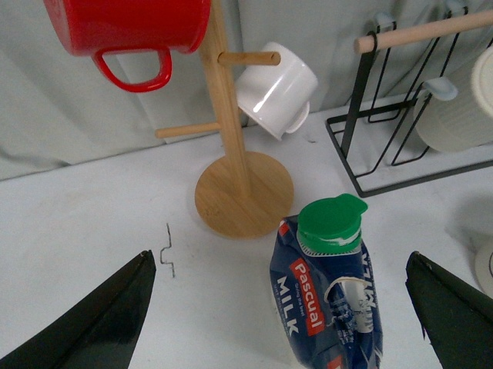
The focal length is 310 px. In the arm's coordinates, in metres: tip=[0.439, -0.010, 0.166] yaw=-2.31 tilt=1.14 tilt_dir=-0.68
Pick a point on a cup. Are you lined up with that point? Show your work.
Cup: at (93, 28)
Spot straight below the gripper: (277, 355)
Gap right in the picture ≈ -0.082 m
Gap up in the picture ≈ 0.104 m
Picture right, in the arm's axes = (cos(yaw), sin(yaw)) = (cos(-2.31), sin(-2.31)) = (-0.674, -0.739)
Picture up, in the arm's axes = (-sin(yaw), cos(yaw)) = (0.739, -0.674)
Move = gap right × picture right + gap up × picture up = -0.082 × (-0.674, -0.739) + 0.104 × (0.739, -0.674) = (0.132, -0.009) m
Target = tip + move = (0.439, -0.010) + (0.132, -0.009) = (0.571, -0.019) m
Length of the move = √(0.132² + (-0.009)²) = 0.132 m
Lined up (within 0.02 m)? 0.132 ≥ 0.02, so no
